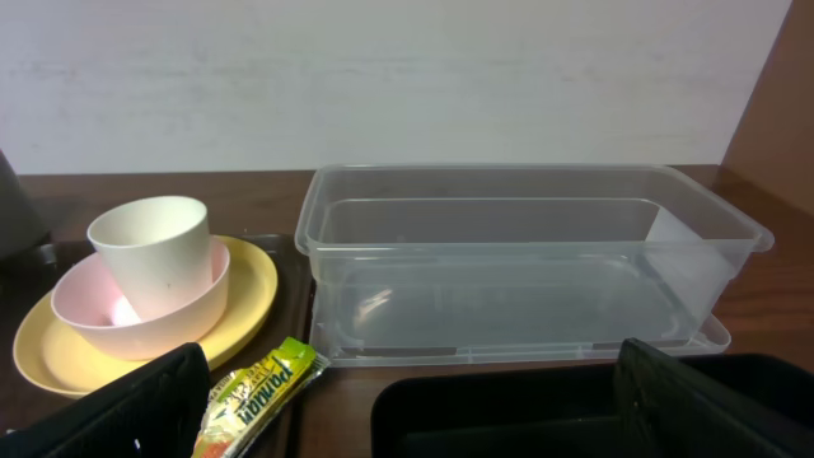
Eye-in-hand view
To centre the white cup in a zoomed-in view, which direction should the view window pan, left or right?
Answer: Left
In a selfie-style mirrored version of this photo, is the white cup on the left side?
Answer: No
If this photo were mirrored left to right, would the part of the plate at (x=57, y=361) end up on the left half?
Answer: No
